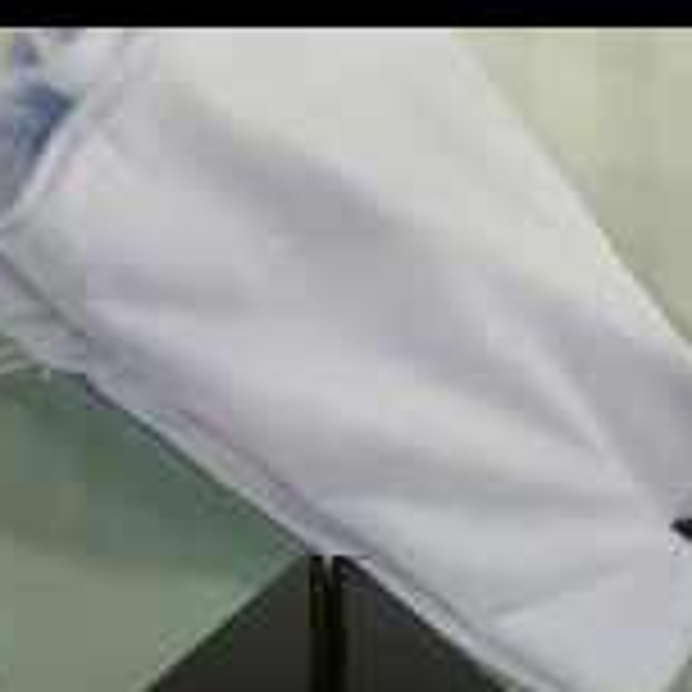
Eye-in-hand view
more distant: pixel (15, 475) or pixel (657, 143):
pixel (657, 143)
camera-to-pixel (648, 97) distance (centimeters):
49
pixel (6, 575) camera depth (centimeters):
29
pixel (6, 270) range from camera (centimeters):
30
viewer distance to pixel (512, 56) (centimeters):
44
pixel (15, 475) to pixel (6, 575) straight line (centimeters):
3
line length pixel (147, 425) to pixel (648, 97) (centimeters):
28
